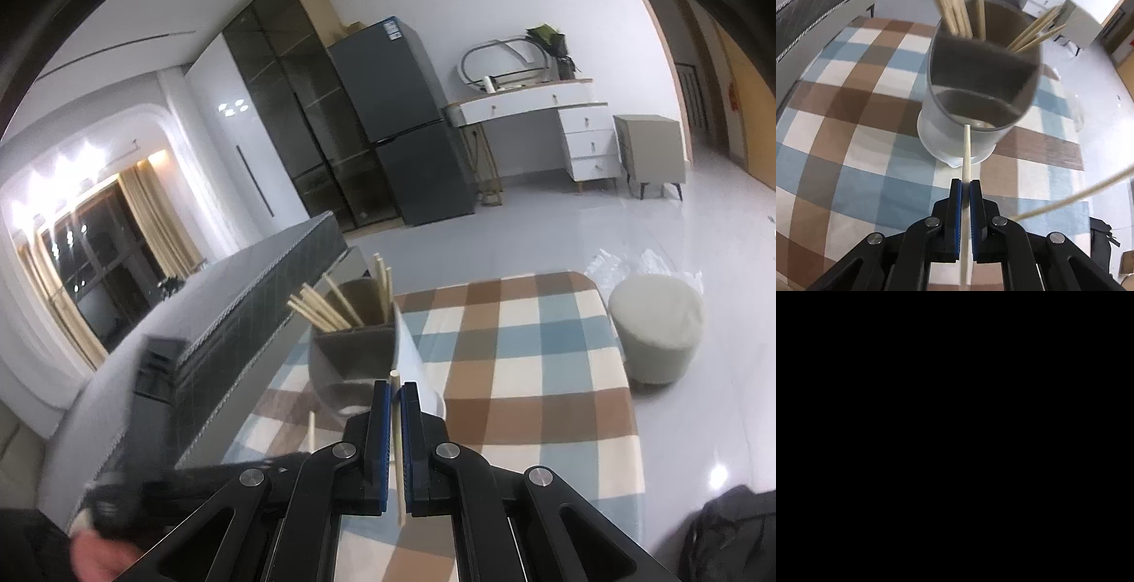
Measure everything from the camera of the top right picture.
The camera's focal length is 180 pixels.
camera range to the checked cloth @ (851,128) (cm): 23.9
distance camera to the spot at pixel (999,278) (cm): 19.7
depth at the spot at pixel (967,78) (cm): 19.0
